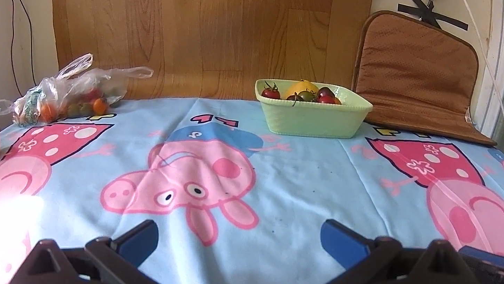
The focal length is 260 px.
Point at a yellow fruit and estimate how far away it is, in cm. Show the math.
Position in the image: (299, 86)
Edge pixels: (285, 91), (315, 85)
Size in pixels = sqrt((315 - 285)^2 + (91 - 85)^2) = 31 px
True size: about 5.1 cm
Distance from the camera = focal length * true size / size in pixels = 260 * 5.1 / 31 = 42.8 cm
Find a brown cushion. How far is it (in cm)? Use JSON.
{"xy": [417, 73], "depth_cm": 47.5}
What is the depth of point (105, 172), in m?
0.26
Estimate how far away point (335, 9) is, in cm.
43.8
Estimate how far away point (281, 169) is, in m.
0.28
